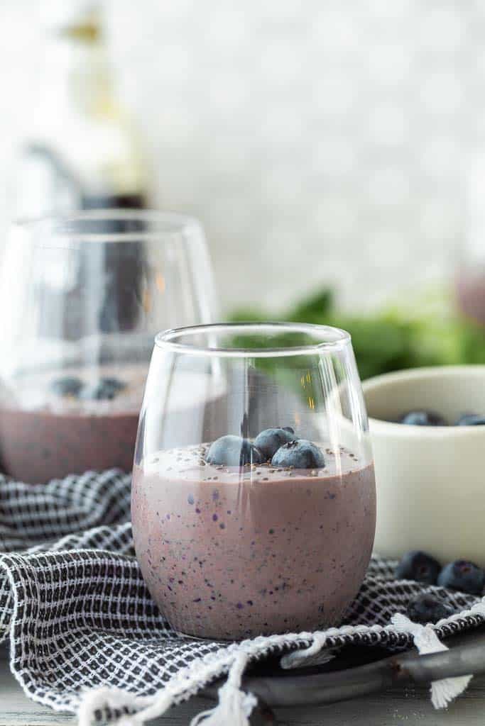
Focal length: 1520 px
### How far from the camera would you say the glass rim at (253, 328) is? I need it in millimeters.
574

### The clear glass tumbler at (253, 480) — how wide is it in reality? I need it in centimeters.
8.2

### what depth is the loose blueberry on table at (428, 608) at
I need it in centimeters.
54.5

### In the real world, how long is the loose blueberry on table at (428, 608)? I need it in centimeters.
1.7

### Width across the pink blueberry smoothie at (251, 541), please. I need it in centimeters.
8.0

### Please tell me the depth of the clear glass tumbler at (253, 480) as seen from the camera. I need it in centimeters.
50.8

